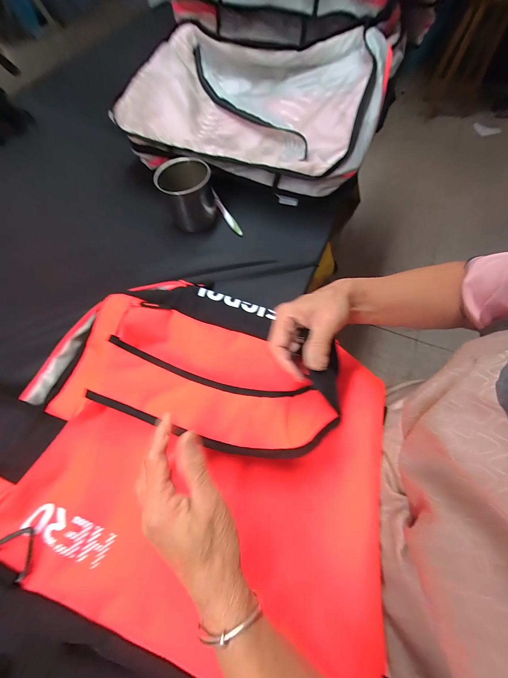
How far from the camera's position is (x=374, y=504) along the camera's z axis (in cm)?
29.7

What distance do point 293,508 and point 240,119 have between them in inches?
27.60

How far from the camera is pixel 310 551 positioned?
0.891 feet

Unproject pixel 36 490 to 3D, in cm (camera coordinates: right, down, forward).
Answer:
(-25.4, 17.7, 29.5)

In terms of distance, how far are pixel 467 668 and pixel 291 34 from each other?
122.4 cm

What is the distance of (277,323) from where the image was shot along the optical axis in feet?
0.894

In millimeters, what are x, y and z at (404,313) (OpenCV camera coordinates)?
(200, -34, 336)

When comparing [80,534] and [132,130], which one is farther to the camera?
[132,130]

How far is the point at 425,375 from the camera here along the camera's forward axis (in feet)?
3.544

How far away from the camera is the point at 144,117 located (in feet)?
1.674

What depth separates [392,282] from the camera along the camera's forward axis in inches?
13.20

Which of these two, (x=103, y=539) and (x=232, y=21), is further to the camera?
(x=232, y=21)

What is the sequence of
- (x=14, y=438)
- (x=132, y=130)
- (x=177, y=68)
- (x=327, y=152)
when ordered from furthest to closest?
1. (x=177, y=68)
2. (x=132, y=130)
3. (x=327, y=152)
4. (x=14, y=438)

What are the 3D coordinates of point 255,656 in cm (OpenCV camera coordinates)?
(0.1, 21.8, 17.3)

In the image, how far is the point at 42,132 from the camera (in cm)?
72.1

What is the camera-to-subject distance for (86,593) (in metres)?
0.254

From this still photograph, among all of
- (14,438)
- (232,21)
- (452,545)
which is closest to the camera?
(452,545)

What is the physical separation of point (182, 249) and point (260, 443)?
1.378ft

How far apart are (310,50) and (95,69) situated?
0.803 m

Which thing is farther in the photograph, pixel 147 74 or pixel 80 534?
pixel 147 74

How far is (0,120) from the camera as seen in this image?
0.744 meters

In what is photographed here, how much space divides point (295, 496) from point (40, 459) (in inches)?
12.50

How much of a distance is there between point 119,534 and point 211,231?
20.33 inches
